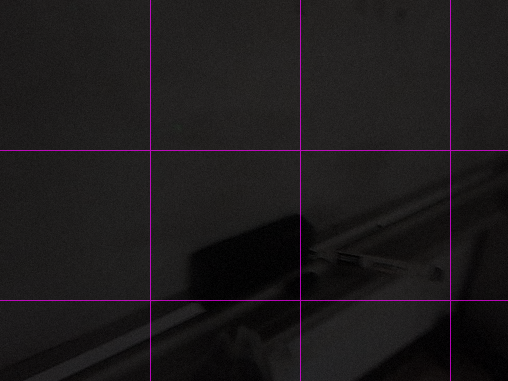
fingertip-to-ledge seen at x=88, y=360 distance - 35.2 cm
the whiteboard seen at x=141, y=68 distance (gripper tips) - 26.3 cm
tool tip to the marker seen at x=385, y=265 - 43.4 cm
